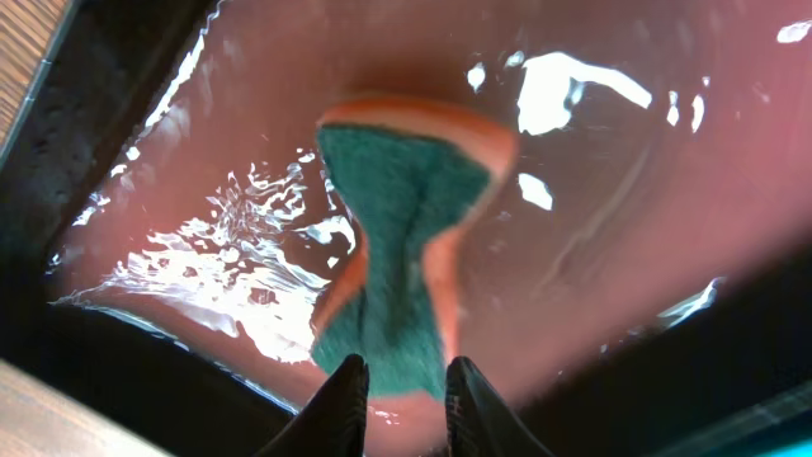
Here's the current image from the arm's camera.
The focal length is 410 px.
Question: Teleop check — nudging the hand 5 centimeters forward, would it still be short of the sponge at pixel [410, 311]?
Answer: no

